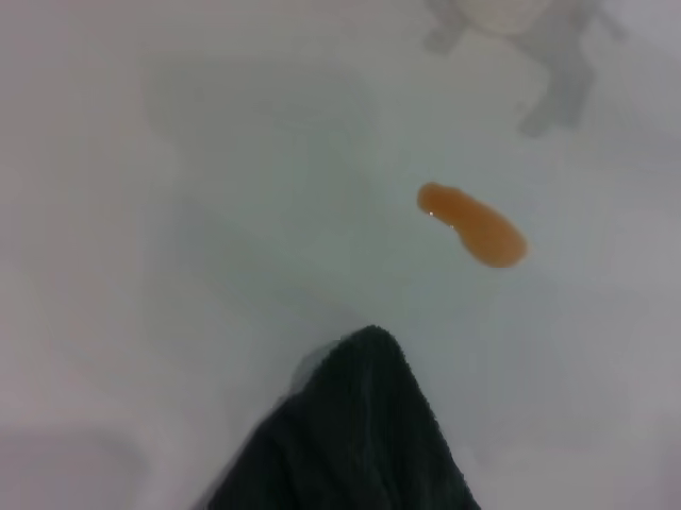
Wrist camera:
Input: Guess how far the stain is from the lens. Use metres. If something is missing from the image, reply null.
Output: Roughly 0.314 metres from the viewpoint.
Input: Tell me how far into the scene the surface at (652, 273) sits, measured from the camera. Use metres.
Output: 0.337 metres, roughly.
Input: The surface at (88, 148) from the surface at (410, 48), distance? Use metres.
Output: Around 0.183 metres, point to point.
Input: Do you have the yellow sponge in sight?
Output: no
